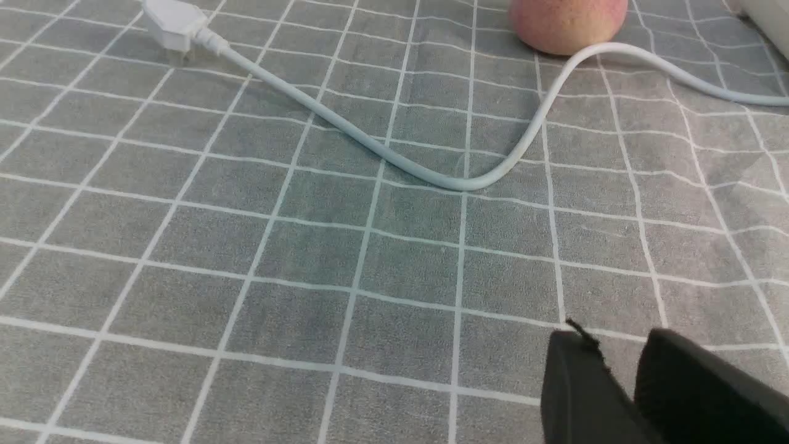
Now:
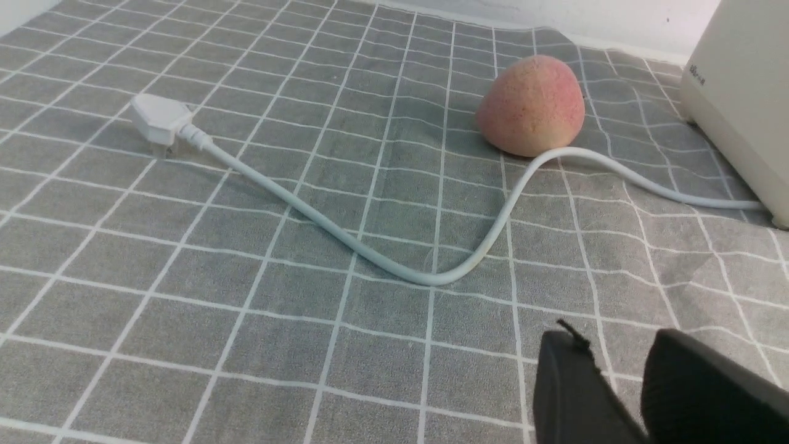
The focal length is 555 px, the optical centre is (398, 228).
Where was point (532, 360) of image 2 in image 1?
[570, 263]
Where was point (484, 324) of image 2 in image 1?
[519, 228]
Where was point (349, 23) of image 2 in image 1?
out of view
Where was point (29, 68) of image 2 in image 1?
out of view
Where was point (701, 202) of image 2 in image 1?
[752, 100]
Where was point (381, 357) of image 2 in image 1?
[413, 261]
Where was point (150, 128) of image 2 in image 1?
[164, 34]
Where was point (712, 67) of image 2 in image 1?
out of view
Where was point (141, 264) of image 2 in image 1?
[166, 173]
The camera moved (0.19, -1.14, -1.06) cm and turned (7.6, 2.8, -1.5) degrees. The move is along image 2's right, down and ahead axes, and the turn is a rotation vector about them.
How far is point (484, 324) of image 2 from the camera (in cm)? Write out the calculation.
Match in image 1: (519, 228)
Lens distortion: small
Corrected for the turn = (519, 228) rotated by (-7.6, -2.8, 1.5) degrees = (491, 305)
Shift in y = 305 - 324 = -19 px
Pixels from centre = 305 - 228 = 77 px
Depth = (focal length * move down - pixels from centre * move ahead) / shift = (555 * (-1.14) - 77 * (-1.06)) / (-19) = (-632.7 - (-81.62)) / (-19) = -551.08 / (-19) = 29.0 cm
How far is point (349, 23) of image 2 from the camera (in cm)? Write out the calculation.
Match in image 1: out of view, so can't triangulate
Estimated depth: about 60.8 cm
